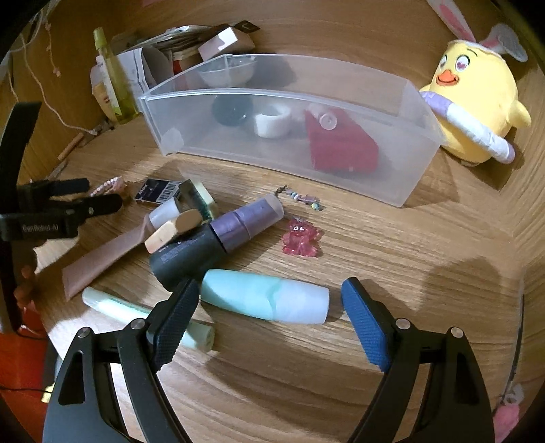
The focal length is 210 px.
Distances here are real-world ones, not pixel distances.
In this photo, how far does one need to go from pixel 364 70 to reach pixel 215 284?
0.892 feet

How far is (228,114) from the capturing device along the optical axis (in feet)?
0.468

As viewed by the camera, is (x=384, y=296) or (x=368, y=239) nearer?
(x=384, y=296)

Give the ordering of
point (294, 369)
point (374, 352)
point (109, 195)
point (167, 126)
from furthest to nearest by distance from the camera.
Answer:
point (167, 126)
point (109, 195)
point (294, 369)
point (374, 352)

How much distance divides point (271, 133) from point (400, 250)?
5.02 inches

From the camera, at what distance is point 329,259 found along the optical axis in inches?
5.14

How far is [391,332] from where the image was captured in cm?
6.3

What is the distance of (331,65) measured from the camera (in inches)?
7.61

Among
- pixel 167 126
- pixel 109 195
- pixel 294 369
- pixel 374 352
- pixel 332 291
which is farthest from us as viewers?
pixel 167 126

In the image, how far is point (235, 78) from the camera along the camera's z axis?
254 mm

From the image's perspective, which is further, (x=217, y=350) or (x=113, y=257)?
(x=113, y=257)

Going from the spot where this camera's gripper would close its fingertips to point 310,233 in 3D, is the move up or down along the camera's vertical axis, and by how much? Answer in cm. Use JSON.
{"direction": "up", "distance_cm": 3.1}

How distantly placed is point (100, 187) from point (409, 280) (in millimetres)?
308

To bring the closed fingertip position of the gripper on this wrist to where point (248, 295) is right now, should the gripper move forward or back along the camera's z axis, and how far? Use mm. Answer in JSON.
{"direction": "back", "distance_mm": 23}

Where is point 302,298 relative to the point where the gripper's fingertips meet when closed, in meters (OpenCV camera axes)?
(0.016, 0.001, -0.026)

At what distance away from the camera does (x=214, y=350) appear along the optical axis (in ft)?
0.333

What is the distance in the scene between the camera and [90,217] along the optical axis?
0.429 feet

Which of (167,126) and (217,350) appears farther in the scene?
(167,126)

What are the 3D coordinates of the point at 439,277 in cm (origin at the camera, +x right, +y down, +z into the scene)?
(12.6, 3.8, 11.3)

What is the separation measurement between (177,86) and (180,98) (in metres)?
0.070

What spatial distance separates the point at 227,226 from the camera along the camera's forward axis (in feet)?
0.398

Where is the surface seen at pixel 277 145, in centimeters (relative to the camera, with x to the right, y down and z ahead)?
(0.7, -6.2, 15.3)

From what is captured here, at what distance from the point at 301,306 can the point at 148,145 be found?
26.6cm

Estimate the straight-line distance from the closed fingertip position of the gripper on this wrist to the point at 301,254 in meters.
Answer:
0.027

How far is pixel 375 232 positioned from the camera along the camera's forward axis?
139mm

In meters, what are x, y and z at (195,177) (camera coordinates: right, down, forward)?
(-0.069, -0.045, 0.184)

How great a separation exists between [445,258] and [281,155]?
157mm
